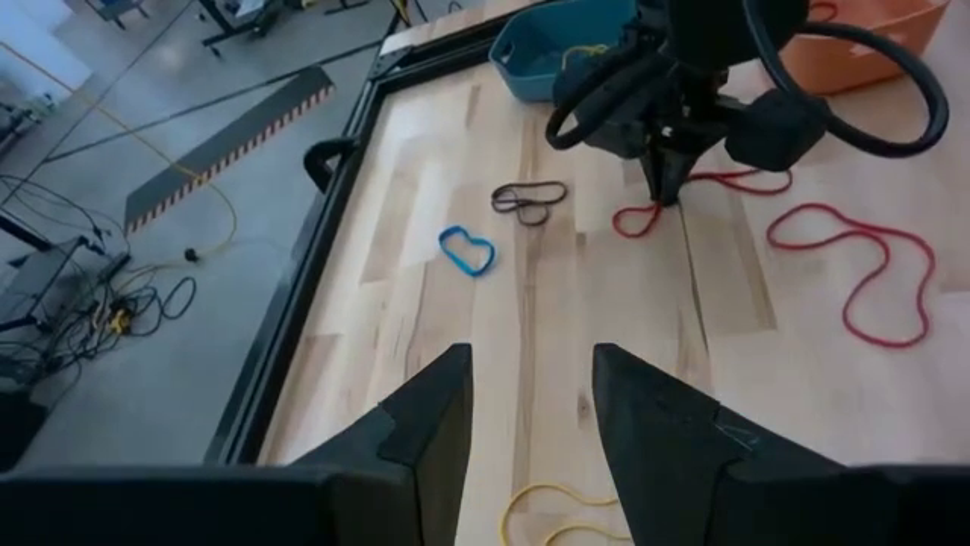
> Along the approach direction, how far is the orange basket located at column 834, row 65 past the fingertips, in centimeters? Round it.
32 cm
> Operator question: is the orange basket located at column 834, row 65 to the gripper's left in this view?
No
